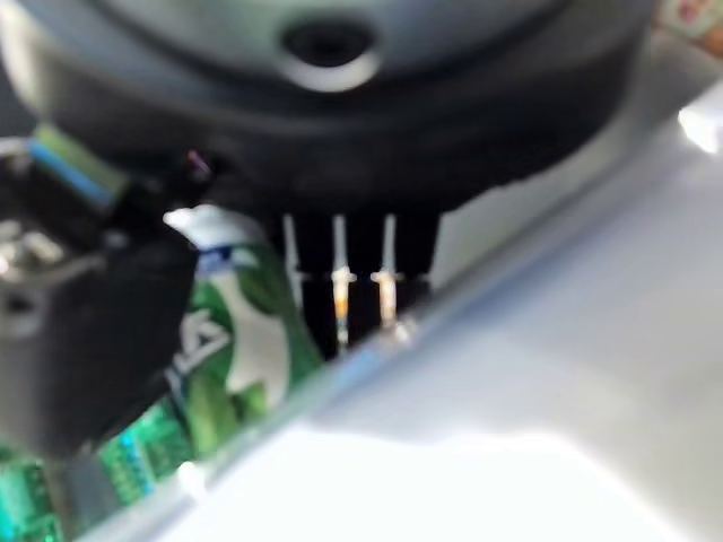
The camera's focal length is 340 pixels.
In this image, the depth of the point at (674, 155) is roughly 7.3 cm.
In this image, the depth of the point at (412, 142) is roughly 5.9 cm.
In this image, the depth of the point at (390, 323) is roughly 9.3 cm.
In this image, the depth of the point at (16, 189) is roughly 5.1 cm.
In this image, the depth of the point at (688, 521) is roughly 6.8 cm.
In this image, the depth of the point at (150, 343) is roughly 6.6 cm.
